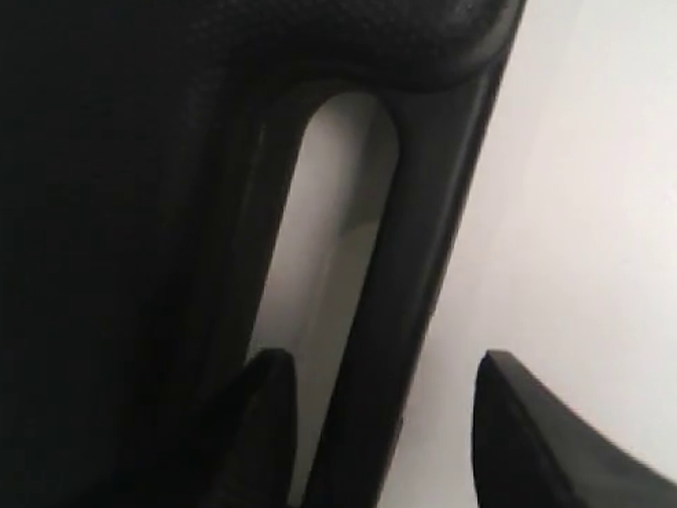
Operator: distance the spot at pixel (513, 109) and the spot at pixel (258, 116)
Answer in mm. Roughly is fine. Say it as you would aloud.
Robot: Sixty-four millimetres.
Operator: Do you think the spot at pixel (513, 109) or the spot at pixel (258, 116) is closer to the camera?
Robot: The spot at pixel (258, 116).
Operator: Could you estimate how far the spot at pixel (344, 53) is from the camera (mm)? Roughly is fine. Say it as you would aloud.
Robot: One hundred twelve millimetres.
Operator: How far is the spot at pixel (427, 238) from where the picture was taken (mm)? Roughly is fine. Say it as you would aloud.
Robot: One hundred twenty-eight millimetres.
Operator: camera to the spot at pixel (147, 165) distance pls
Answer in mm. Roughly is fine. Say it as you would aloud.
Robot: One hundred eighteen millimetres.
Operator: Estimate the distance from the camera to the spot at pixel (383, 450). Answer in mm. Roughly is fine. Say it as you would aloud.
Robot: One hundred thirty-four millimetres.
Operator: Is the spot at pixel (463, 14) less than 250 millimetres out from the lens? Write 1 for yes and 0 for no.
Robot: 1
